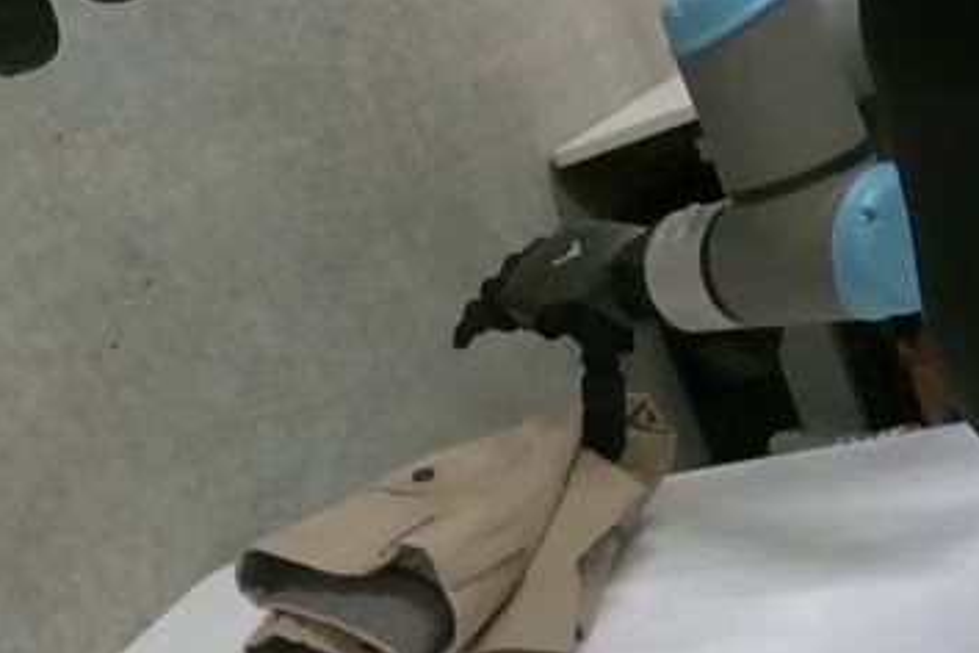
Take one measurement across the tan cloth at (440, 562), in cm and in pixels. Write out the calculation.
True span: about 22.0 cm
Endpoints: (258, 604), (635, 518)
Span in pixels = sqrt((635 - 258)^2 + (604 - 518)^2) = 387 px
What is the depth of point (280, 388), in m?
1.067
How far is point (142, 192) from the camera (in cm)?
97.1
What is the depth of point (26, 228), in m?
0.856
